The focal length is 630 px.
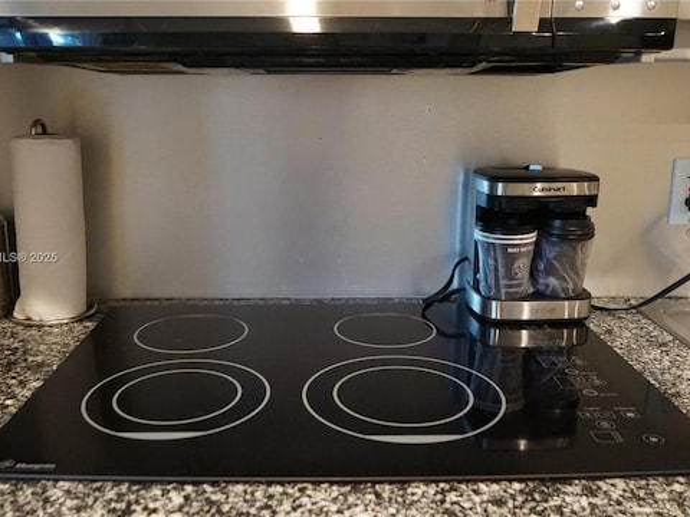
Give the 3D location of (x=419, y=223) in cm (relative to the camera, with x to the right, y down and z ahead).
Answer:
(13, -6, 114)

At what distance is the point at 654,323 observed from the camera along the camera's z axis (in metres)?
1.07

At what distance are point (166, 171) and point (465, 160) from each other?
20.6 inches

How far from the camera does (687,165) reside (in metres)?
1.13

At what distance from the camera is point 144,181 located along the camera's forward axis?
110 centimetres

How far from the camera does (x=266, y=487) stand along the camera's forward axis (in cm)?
61

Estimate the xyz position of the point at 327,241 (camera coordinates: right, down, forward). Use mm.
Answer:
(-33, -30, 1144)

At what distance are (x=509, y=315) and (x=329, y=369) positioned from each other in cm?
33

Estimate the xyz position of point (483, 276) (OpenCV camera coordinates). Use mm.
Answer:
(224, 29, 1028)

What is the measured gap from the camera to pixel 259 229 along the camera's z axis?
1.13 metres

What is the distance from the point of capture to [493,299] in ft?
3.34

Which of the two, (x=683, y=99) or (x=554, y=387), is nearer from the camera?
(x=554, y=387)

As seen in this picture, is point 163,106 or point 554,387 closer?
point 554,387

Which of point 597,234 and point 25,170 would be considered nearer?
point 25,170

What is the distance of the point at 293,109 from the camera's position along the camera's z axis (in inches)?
42.8

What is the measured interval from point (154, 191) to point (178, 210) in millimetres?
53

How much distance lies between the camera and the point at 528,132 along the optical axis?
1115mm

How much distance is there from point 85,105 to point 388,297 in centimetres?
63

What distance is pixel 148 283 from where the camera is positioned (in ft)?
3.78

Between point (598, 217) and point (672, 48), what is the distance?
1.42 ft

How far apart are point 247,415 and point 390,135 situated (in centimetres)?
57
